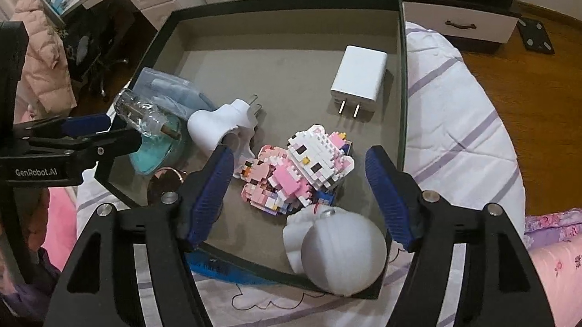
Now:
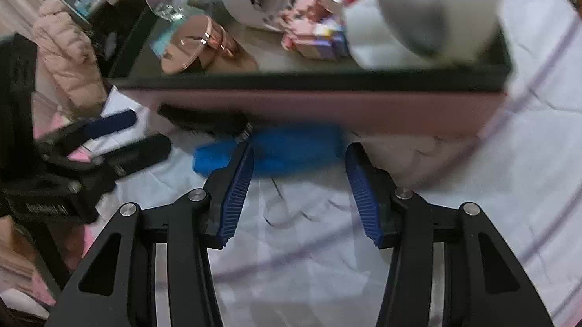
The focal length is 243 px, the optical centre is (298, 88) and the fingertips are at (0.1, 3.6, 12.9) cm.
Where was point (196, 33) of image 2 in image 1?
[168, 189]
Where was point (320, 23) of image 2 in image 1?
[270, 195]
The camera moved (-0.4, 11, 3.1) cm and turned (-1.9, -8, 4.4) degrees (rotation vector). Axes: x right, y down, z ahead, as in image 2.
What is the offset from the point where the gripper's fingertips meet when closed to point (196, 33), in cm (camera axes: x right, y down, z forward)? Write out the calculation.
Same point in image 1: (168, 189)
Lens distortion: too large to triangulate
Depth ~ 13.2 cm
Right of the camera ~ -6.0 cm
Down from the camera ~ -3.3 cm
Offset = (right, down, depth) - fingertips = (-6.0, -3.3, 13.2) - (0.1, 3.6, 12.9) = (-6.1, -6.9, 0.3) cm
Between the fingers? no
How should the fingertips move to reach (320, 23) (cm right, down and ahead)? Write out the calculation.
Same point in image 1: (270, 195)
Lens distortion: small
With the camera's turn undone = (270, 195) rotated by (1.9, 8, -4.4) degrees = (312, 186)
Disparity in y = 186 - 23 = 163 px
Pixels from centre = 186 - 88 = 98 px
Depth = (focal length * move down - pixels from centre * move ahead) / disparity = (243 * 11 - 98 * 3.1) / 163 = (2673 - 303.8) / 163 = 2369.2 / 163 = 14.5 cm
Right of the camera = (x - centre x) * depth / focal length = (320 - 298) * 14.5 / 243 = 1.3 cm
Down from the camera = (y - centre y) * depth / focal length = (23 - 88) * 14.5 / 243 = -3.9 cm
Offset = (right, down, depth) - fingertips = (1.3, -3.9, 14.5) - (0.1, 3.6, 12.9) = (1.2, -7.5, 1.6) cm
Between the fingers? no
